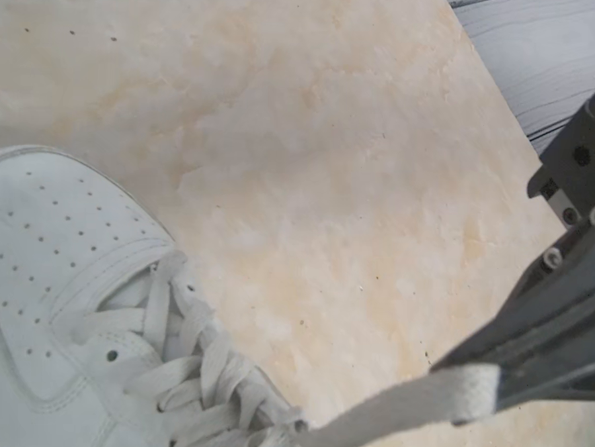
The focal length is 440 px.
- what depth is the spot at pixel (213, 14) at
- Approx. 351 mm.
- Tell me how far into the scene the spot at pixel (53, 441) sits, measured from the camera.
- Approx. 163 mm.
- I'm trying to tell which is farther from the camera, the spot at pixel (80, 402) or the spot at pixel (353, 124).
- The spot at pixel (353, 124).
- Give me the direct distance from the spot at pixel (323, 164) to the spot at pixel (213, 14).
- Approx. 136 mm.
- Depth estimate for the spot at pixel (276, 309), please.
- Approx. 284 mm.
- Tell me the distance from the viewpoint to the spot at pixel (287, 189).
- Approx. 325 mm.
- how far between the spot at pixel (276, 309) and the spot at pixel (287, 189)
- Approx. 85 mm.
